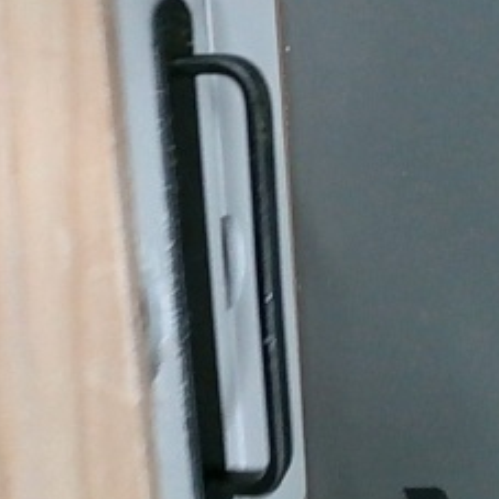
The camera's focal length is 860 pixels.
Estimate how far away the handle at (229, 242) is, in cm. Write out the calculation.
Real size ≈ 16.9 cm
Edges: (212, 54), (253, 496)
Size in the image = sqrt((253 - 212)^2 + (496 - 54)^2) = 444 px
Distance = focal length * real size / size in the image = 860 * 16.9 / 444 = 32.7 cm
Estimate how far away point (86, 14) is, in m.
0.246
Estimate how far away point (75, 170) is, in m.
0.258
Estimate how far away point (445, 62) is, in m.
0.417
